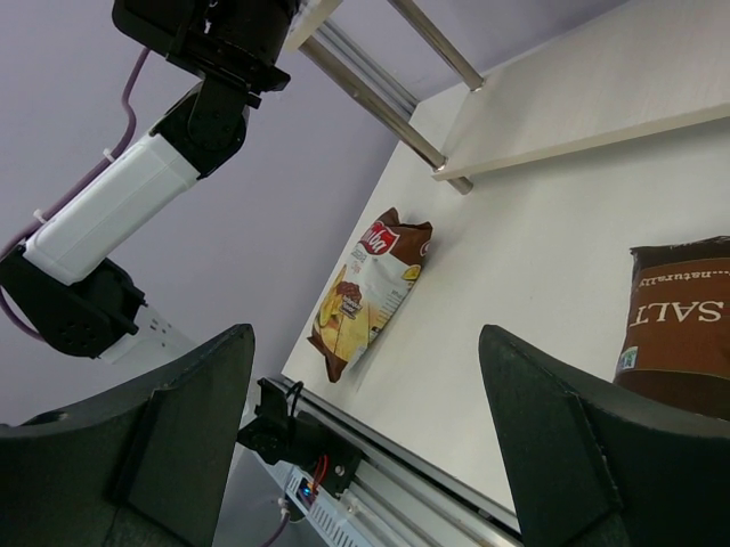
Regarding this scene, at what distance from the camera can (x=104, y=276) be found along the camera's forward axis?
467 mm

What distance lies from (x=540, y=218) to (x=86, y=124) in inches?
29.63

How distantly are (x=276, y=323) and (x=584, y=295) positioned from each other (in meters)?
0.65

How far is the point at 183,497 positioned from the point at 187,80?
0.91 m

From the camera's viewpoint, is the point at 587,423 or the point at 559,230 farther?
the point at 559,230

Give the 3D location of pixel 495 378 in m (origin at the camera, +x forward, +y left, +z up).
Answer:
(0.131, -0.037, -0.029)

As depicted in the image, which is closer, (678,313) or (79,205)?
(678,313)

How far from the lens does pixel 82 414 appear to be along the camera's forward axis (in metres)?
0.08

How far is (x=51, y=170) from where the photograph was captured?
737 mm

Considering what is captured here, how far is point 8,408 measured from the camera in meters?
0.73

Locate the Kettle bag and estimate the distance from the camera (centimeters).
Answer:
[683,325], 31.1 centimeters

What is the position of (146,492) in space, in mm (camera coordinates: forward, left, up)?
(80, 40, -39)

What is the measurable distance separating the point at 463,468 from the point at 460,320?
7.38 inches

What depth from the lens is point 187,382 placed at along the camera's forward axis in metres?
0.10

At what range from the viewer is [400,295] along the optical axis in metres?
0.69

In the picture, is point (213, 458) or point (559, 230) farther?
point (559, 230)

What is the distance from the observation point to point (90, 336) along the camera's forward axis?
0.44 meters

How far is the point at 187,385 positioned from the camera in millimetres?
97
